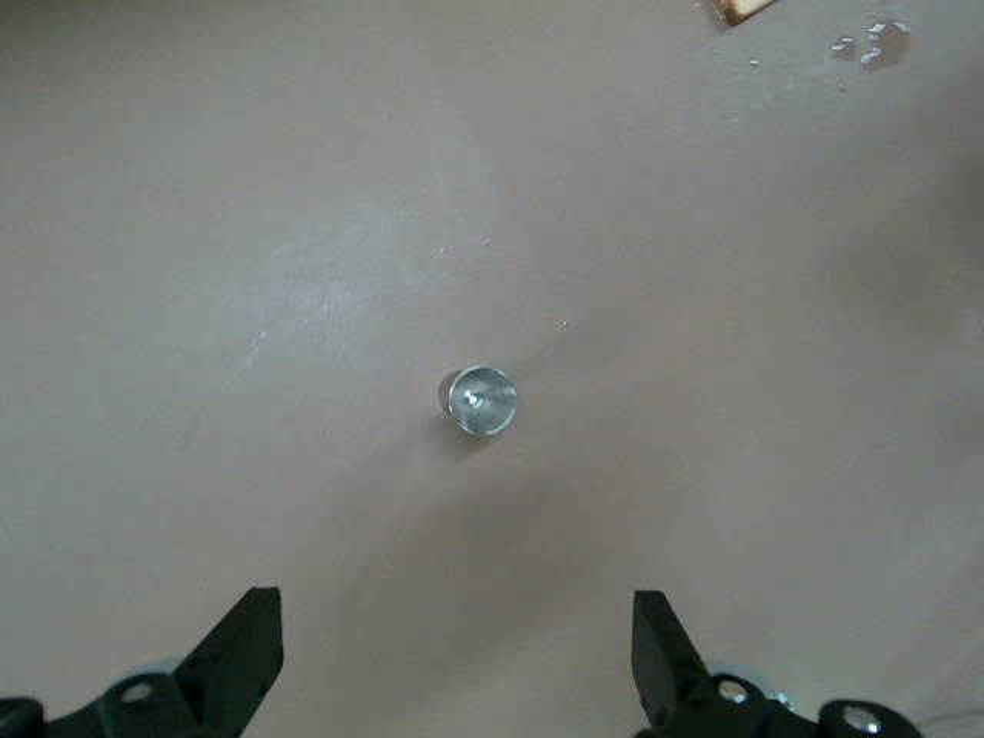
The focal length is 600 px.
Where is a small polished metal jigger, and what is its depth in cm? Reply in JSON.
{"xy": [482, 403], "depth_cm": 42.1}
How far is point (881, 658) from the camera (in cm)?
61.8
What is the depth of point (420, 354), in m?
0.523
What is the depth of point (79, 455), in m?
0.472
